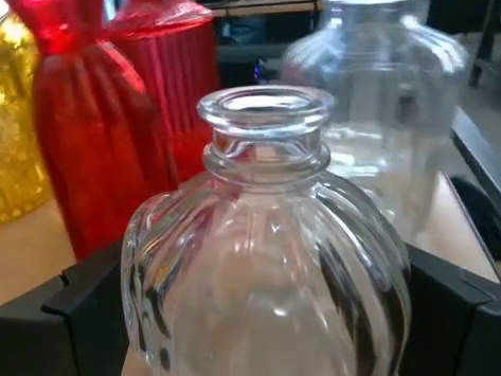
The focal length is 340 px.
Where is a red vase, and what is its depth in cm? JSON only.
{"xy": [107, 157], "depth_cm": 12.9}
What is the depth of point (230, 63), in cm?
278.9
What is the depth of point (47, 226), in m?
0.186
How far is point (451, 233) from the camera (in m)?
0.148
